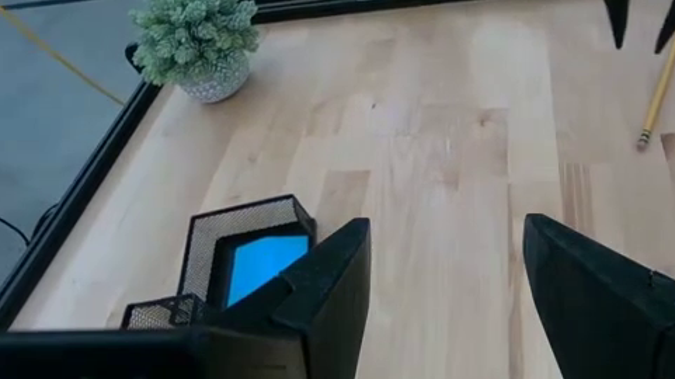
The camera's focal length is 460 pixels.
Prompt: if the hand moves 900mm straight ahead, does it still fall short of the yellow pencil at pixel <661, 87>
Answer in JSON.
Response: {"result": false}

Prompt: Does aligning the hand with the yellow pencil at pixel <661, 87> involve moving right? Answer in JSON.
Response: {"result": true}

